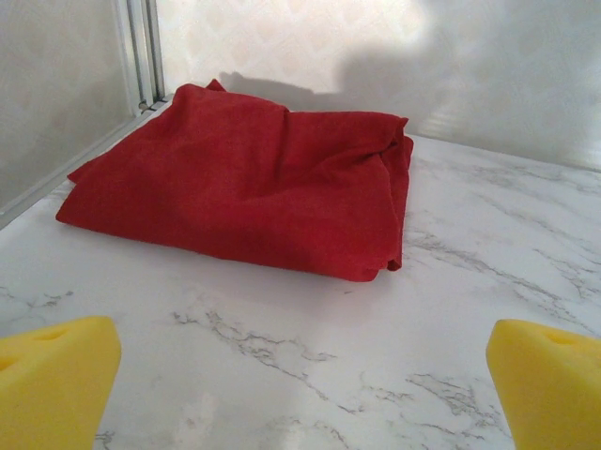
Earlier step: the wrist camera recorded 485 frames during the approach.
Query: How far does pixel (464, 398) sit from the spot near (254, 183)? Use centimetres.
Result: 19.1 cm
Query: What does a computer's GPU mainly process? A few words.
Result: Graphics and parallel computations
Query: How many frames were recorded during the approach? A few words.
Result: 485 frames
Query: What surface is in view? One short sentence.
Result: It is a white surface with grey marble-like veins.
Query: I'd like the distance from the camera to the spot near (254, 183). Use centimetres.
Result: 27.3 cm
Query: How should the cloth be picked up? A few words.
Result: Pinch a folded edge and lift gently.
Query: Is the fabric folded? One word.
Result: Yes
